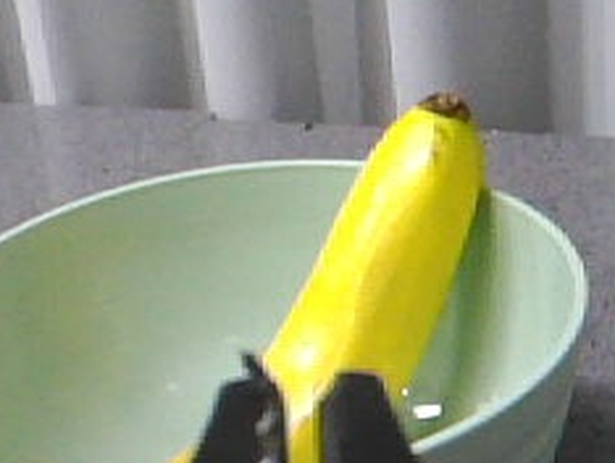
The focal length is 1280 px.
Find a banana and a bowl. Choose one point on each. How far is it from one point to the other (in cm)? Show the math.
Banana: at (371, 295), depth ≈ 39.8 cm
Bowl: at (69, 356), depth ≈ 43.6 cm
Difference in the image plane ≈ 10.3 cm
Depth difference = 43.6 - 39.8 = 3.8 cm
Total distance = √(difference in the image plane² + depth difference²) = √(10.3² + 3.8²) = 11.0 cm
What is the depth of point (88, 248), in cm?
44.7
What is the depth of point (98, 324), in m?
0.45
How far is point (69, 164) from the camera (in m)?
0.77
